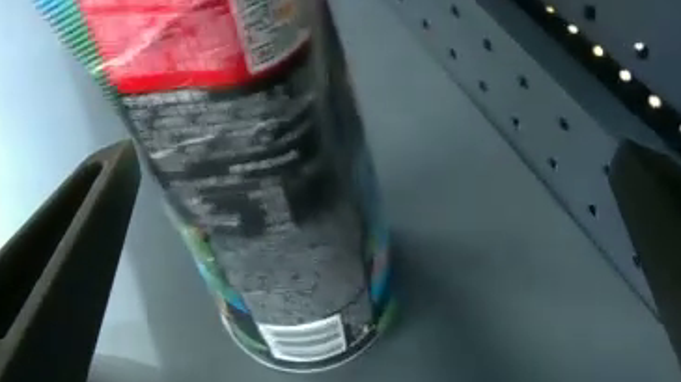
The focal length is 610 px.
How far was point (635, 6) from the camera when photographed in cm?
20.3

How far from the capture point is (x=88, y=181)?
0.356 ft

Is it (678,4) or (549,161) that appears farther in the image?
(549,161)

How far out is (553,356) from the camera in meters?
0.220

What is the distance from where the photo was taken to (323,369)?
22.3 centimetres

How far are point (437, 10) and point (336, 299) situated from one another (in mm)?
169

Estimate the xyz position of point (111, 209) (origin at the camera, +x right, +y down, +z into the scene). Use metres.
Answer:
(-0.042, 0.003, 0.109)

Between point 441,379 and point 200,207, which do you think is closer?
point 200,207

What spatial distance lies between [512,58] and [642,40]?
5.3 centimetres

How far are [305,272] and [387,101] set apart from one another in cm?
15.2

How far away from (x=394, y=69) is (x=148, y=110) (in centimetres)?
20.5

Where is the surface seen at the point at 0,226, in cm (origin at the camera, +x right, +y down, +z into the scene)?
(-15.3, 1.6, 27.0)

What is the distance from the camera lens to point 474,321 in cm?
22.9

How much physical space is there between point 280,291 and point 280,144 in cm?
5.3

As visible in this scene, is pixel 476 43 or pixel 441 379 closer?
pixel 441 379

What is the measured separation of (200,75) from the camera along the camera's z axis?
0.112m

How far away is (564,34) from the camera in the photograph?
236 millimetres

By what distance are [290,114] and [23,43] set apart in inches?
11.22

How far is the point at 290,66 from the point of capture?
118mm

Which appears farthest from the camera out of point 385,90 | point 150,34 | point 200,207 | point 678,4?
point 385,90

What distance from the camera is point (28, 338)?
80 millimetres

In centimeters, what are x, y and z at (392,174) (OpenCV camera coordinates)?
(2.3, -0.7, 27.1)

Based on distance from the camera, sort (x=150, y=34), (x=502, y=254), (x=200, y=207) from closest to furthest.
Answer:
(x=150, y=34)
(x=200, y=207)
(x=502, y=254)
